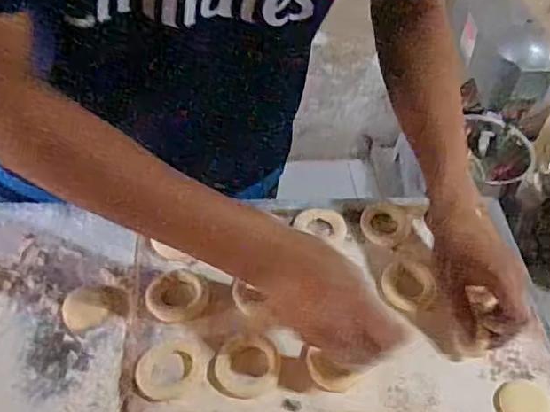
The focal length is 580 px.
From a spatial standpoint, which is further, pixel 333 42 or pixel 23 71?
pixel 333 42

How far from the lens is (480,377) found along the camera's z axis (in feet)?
1.82

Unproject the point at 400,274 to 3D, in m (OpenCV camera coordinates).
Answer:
(0.144, 0.078, 0.639)

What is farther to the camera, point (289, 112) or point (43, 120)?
point (289, 112)

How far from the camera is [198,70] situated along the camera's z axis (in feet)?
2.17

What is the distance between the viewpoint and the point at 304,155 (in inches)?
84.13

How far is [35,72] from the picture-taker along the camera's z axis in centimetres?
54.6

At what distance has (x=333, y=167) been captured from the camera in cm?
215.1

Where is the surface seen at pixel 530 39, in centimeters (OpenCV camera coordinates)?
(64.4, -42.1, 140.4)

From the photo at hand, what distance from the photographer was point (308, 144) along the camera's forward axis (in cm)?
211.5

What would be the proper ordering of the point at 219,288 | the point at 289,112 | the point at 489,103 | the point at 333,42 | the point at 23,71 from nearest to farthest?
the point at 23,71, the point at 219,288, the point at 289,112, the point at 489,103, the point at 333,42

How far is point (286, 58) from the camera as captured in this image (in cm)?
72.1

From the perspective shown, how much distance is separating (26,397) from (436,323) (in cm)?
40.7

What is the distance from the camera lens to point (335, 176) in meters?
2.12

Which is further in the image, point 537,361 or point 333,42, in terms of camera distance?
point 333,42

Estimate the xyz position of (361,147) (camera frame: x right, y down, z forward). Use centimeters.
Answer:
(32.5, -21.4, 211.3)

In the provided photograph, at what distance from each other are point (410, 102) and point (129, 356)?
1.367 ft

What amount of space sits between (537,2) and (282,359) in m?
1.58

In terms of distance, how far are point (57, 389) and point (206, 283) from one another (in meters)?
0.17

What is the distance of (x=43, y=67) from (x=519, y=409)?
1.782 feet

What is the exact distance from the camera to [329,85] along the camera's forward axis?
6.436 feet

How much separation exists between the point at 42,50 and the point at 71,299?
0.25 m

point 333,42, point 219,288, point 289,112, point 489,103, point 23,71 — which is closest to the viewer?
point 23,71
